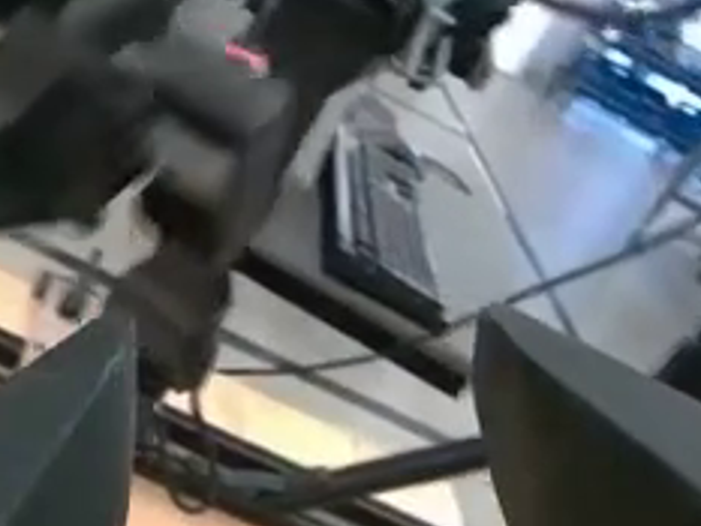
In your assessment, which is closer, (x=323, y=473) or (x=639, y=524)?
(x=639, y=524)

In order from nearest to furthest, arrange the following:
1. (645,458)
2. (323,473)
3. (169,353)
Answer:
1. (645,458)
2. (169,353)
3. (323,473)

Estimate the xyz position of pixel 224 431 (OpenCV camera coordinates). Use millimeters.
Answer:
(-110, 142, 835)

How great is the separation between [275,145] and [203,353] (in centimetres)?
51.6

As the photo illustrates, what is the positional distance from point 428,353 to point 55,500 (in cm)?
101.0

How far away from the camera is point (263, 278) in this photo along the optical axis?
3.479ft

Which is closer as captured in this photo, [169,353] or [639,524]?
[639,524]

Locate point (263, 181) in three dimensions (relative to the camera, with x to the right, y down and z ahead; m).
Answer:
(-0.022, -0.020, 0.238)

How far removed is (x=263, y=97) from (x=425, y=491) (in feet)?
2.502

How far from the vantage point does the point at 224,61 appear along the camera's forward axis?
22.9 centimetres

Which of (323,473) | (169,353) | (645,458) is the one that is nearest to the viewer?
(645,458)

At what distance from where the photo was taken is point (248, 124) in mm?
219

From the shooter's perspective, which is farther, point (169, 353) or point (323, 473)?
point (323, 473)

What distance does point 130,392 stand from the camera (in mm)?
98

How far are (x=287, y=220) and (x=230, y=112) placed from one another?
906 millimetres

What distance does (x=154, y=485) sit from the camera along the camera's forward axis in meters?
0.745

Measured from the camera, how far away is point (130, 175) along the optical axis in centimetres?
23.7

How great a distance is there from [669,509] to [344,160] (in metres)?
1.223

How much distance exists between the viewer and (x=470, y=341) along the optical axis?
1.102m

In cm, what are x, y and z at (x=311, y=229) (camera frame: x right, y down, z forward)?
(-4.9, -3.9, 113.3)

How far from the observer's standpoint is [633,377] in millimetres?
91

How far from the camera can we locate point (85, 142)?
0.223 metres

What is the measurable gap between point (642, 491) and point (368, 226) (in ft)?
3.503
